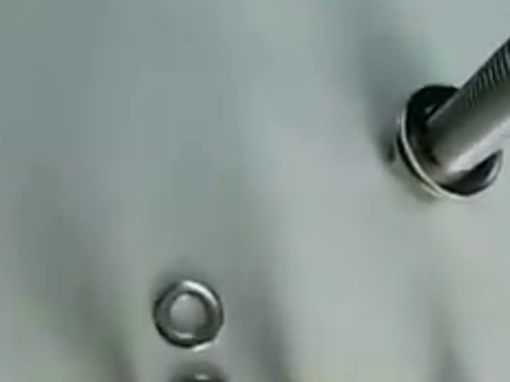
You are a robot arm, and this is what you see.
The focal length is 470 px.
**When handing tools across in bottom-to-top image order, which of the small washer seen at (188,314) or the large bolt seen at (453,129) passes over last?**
The large bolt

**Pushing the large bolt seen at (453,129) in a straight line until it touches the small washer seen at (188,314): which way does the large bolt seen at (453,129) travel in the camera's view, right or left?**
Left

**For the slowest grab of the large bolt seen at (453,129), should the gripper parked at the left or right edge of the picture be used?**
Left

